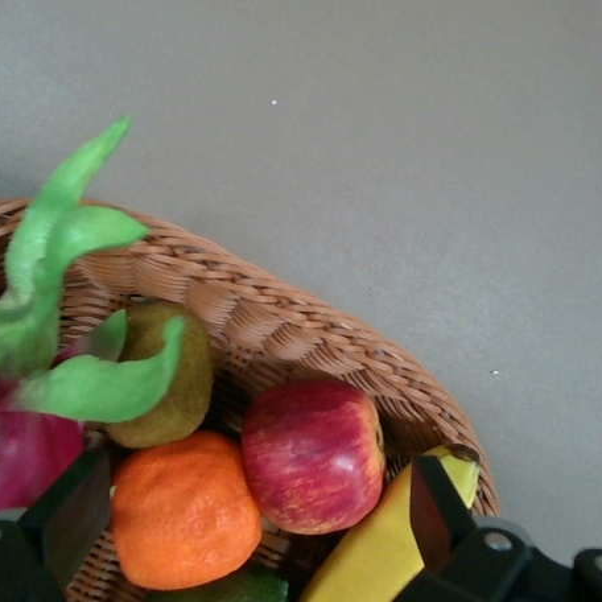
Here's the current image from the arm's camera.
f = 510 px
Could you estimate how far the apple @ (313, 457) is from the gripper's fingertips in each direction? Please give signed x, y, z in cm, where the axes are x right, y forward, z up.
(1.9, 4.9, -0.7)
